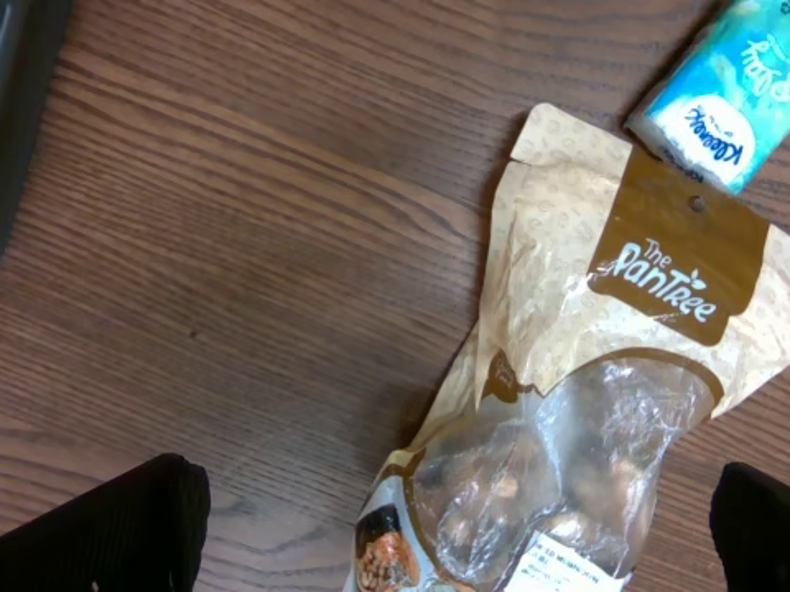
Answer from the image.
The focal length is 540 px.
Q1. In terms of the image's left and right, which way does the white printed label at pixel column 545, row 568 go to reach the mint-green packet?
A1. right

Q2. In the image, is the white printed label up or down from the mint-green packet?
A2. down

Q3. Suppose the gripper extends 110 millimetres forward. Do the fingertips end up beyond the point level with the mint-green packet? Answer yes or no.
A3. no

